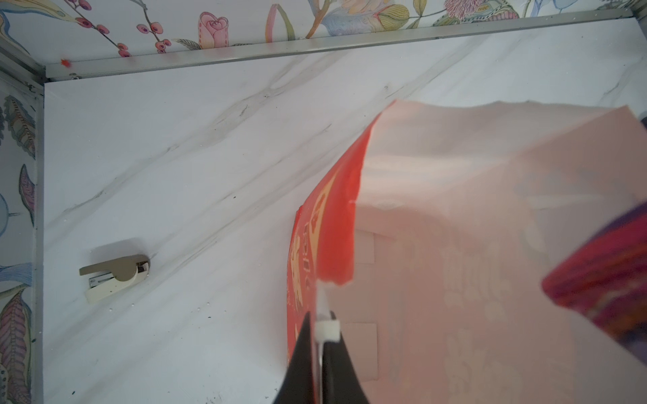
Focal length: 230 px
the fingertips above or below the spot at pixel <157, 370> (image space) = Above
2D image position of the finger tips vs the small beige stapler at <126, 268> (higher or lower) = Lower
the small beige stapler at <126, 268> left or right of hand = Left
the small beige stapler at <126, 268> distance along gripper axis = 14 centimeters
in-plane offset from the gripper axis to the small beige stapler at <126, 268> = 23 centimeters left, 10 centimeters down
